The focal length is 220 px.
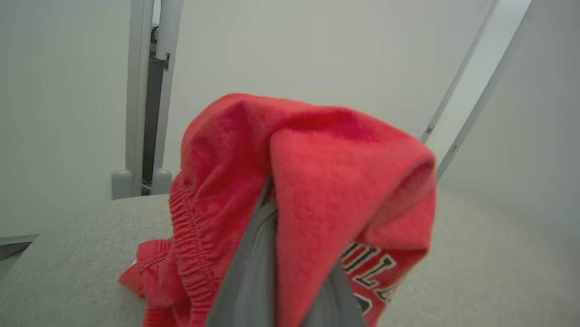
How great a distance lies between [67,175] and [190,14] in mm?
394

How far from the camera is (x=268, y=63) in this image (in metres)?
0.52

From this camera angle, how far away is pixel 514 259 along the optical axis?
370 mm

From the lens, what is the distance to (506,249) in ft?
1.30

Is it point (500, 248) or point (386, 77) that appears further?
point (386, 77)

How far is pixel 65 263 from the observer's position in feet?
0.63

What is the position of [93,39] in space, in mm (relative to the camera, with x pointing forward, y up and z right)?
(351, 203, -322)

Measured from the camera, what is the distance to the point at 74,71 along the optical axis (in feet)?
1.17

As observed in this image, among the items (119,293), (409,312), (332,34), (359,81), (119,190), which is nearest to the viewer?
(119,293)

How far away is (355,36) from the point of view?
596 mm

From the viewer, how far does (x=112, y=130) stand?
42.7 cm

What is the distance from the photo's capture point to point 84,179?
439mm

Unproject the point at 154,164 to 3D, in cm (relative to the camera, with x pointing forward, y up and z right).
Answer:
(50.3, -0.5, -30.5)

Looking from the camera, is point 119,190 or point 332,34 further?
point 332,34

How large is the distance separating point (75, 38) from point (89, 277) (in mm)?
378

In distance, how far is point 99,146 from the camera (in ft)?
1.40

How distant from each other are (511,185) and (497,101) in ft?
0.95

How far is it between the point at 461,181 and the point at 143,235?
3.329ft

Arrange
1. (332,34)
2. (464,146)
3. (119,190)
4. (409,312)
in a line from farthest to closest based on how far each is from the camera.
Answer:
(464,146), (332,34), (119,190), (409,312)

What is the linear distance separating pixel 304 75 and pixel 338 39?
129mm

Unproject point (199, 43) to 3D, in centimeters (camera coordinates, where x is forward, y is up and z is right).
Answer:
(43.1, 23.3, -17.4)

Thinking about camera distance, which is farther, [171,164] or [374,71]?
[374,71]

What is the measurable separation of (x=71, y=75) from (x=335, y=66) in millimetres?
569
